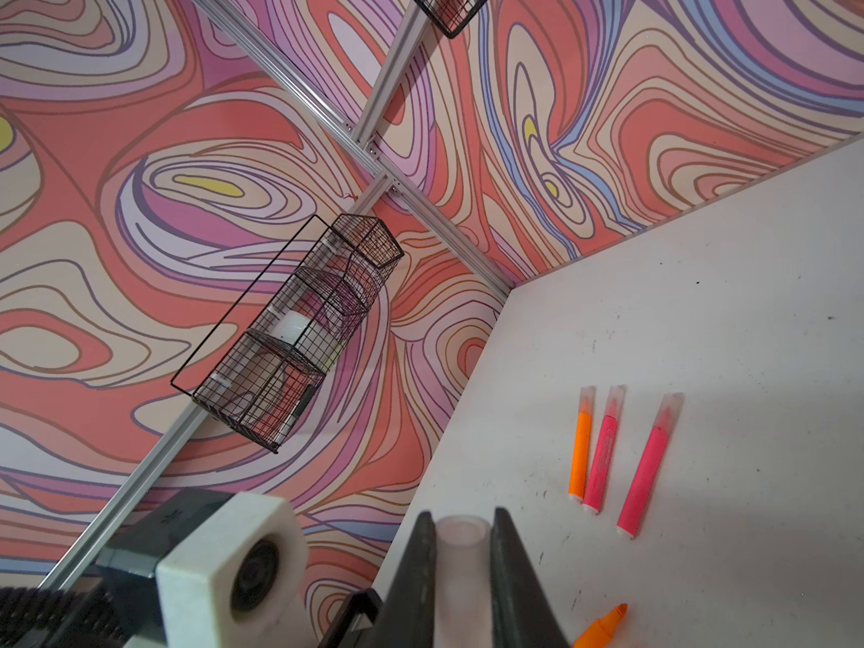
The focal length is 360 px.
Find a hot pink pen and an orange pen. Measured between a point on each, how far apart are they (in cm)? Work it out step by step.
Hot pink pen: at (610, 424), depth ≈ 40.4 cm
Orange pen: at (578, 478), depth ≈ 39.4 cm
Difference in the image plane ≈ 6.5 cm
Depth difference = 40.4 - 39.4 = 1.0 cm
Total distance = sqrt(difference in the image plane^2 + depth difference^2) = sqrt(6.5^2 + 1.0^2) = 6.6 cm
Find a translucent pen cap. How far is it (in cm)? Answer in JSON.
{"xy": [617, 392], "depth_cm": 42.7}
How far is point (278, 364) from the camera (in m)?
0.613
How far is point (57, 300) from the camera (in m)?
0.508
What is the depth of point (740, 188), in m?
0.495
